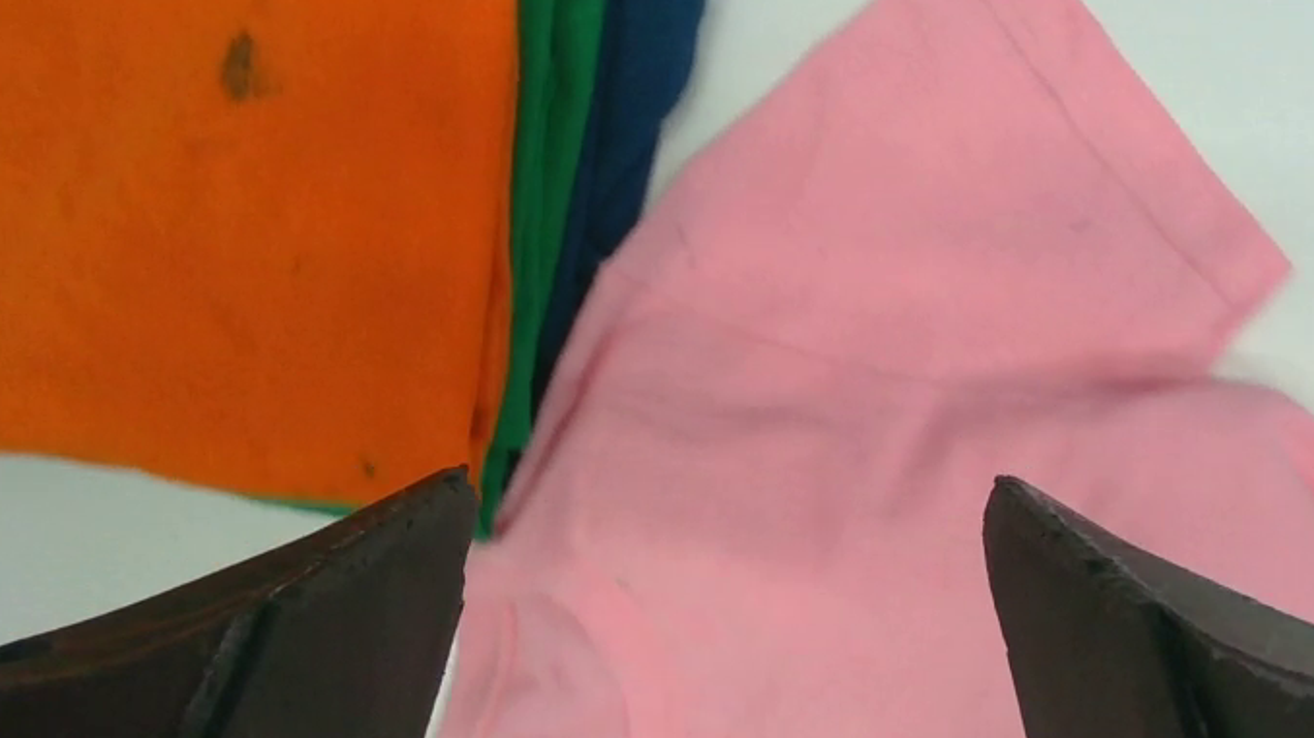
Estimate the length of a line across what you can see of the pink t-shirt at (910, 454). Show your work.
Physical size ≈ 33.5 cm
Edge pixels: (451, 692), (1283, 262)
Size in the image = sqrt((1283 - 451)^2 + (692 - 262)^2) = 937 px
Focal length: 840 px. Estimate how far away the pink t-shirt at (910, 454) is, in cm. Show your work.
Depth = focal length * physical size / size in the image = 840 * 33.5 / 937 = 30.0 cm
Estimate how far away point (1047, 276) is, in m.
0.291
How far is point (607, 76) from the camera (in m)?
0.266
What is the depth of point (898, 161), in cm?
28.8
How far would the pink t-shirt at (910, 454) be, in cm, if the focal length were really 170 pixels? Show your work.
Depth = focal length * physical size / size in the image = 170 * 33.5 / 937 = 6.1 cm
